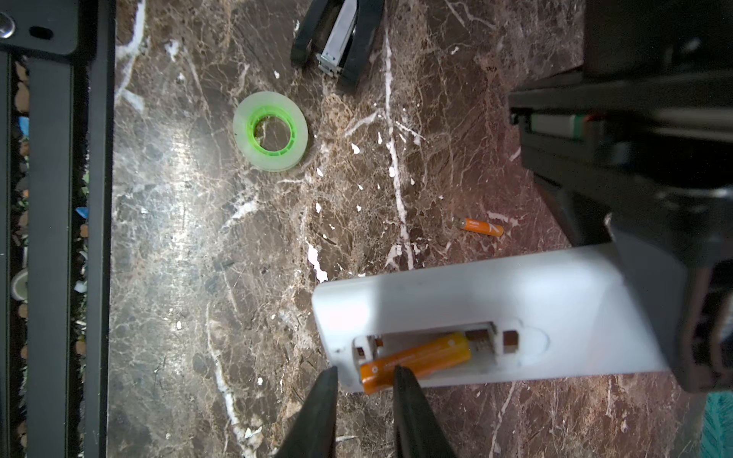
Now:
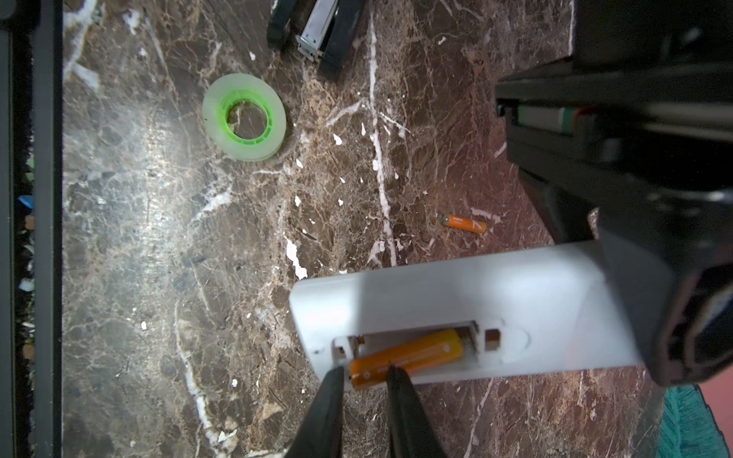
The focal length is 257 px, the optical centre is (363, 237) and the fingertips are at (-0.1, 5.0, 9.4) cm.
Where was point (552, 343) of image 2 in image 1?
[572, 345]
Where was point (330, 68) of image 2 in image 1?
[347, 82]
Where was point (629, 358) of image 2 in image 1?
[654, 362]
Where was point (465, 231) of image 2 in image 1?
[481, 234]
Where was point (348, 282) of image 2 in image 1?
[366, 284]
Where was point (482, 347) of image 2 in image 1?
[501, 349]
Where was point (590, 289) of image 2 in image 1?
[608, 290]
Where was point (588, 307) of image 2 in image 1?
[608, 308]
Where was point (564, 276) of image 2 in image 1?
[582, 277]
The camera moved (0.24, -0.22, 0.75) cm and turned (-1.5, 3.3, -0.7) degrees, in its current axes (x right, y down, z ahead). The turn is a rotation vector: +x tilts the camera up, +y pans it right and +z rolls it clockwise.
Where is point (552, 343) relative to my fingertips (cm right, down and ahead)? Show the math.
In image 1: (572, 345)
Lens distortion: small
Without the rotation = (572, 345) rotated by (1.5, -3.3, 0.7) degrees = (545, 335)
Shift in y = 335 − 343 = -8 px, too small to triangulate
Depth by eye ≈ 8.9 cm
Right of the camera ≈ 6.6 cm
Down from the camera ≈ 3.4 cm
Offset = (right, down, depth) − fingertips = (6.6, 3.4, 8.9) − (-0.1, 5.0, 9.4) = (6.7, -1.6, -0.5) cm
Would the fingertips close on that exact spot? no
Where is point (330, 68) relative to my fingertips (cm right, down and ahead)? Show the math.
In image 1: (347, 82)
Lens distortion: small
Without the rotation = (347, 82) rotated by (1.5, -3.3, 0.7) degrees = (334, 72)
Shift in x = 334 − 330 = 4 px, too small to triangulate
Depth by eye ≈ 17.6 cm
Right of the camera ≈ -2.3 cm
Down from the camera ≈ -10.9 cm
Offset = (right, down, depth) − fingertips = (-2.3, -10.9, 17.6) − (-0.1, 5.0, 9.4) = (-2.2, -15.9, 8.2) cm
Would the fingertips close on that exact spot? no
